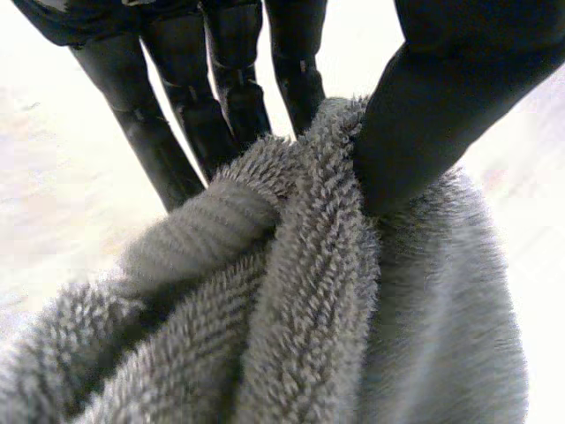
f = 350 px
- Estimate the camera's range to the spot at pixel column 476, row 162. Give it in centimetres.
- 78.7 cm
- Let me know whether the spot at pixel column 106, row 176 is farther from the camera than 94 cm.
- No
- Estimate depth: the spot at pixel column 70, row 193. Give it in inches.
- 23.4 in
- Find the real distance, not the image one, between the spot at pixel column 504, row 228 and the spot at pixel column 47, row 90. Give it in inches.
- 38.0 in
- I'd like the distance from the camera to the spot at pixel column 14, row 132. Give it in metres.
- 0.594 m
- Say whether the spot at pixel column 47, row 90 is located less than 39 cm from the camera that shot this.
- No
